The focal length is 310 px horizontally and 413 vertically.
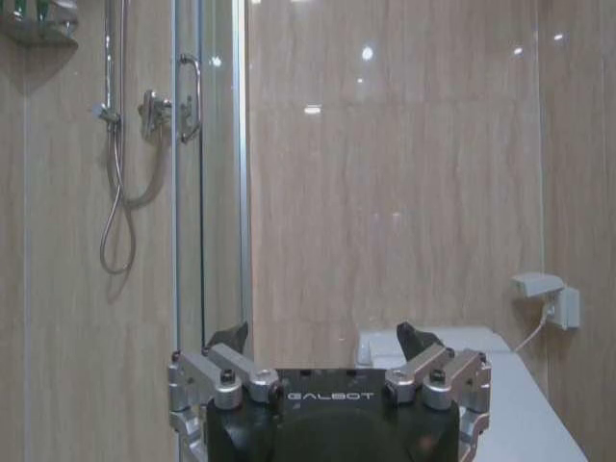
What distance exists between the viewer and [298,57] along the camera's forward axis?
1143 millimetres

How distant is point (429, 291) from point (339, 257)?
12.78 inches

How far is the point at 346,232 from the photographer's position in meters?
1.092

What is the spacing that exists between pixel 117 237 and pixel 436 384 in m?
1.230

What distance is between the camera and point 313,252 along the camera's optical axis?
110.1cm

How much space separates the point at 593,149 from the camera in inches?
33.84

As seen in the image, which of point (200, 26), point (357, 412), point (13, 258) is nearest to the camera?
point (357, 412)

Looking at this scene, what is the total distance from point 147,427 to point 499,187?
1.388 meters

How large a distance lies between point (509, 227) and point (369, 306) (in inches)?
20.73

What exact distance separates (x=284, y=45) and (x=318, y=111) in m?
0.227

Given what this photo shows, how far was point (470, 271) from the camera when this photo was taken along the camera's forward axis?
106.5 cm

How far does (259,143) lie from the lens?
45.10 inches

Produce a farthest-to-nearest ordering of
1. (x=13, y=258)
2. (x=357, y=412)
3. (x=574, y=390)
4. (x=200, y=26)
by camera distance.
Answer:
(x=13, y=258) → (x=574, y=390) → (x=200, y=26) → (x=357, y=412)

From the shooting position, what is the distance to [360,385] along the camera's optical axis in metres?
0.142

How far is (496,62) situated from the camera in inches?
43.48

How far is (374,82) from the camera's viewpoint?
1.114 meters

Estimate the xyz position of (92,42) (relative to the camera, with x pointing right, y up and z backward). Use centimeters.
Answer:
(-78.5, 52.4, -111.9)

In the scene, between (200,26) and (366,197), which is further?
(366,197)

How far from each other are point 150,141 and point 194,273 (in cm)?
56.9

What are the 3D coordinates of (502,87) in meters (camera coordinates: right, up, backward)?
(0.692, 0.399, -1.099)

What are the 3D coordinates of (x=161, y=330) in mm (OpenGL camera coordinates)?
(-530, -255, -1107)

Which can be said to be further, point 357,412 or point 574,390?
point 574,390

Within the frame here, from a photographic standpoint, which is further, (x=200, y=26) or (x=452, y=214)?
(x=452, y=214)
